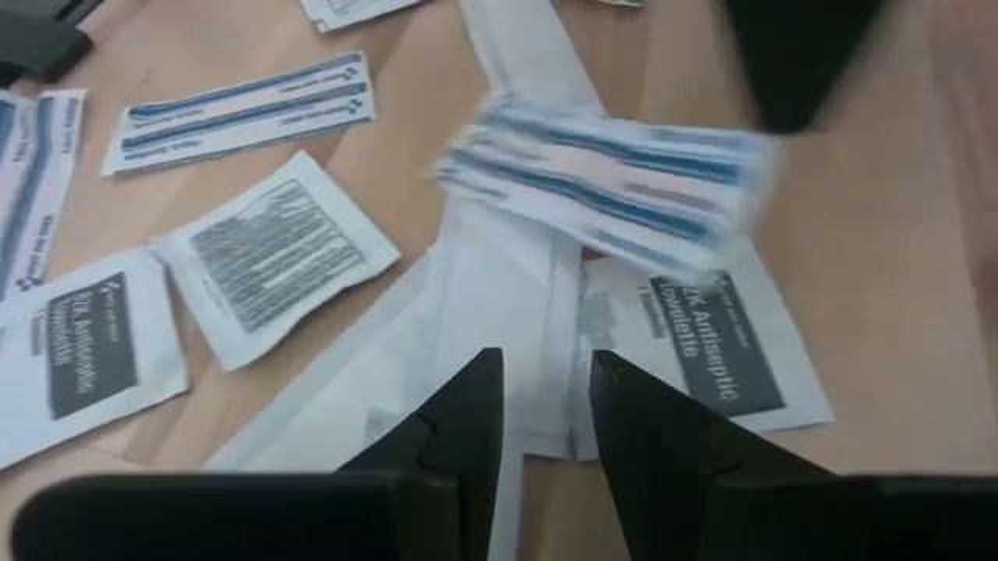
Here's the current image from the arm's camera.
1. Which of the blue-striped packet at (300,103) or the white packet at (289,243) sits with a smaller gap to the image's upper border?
the blue-striped packet
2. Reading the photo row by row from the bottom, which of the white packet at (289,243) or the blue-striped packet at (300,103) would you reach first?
the white packet
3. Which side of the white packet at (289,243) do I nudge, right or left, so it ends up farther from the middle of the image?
right
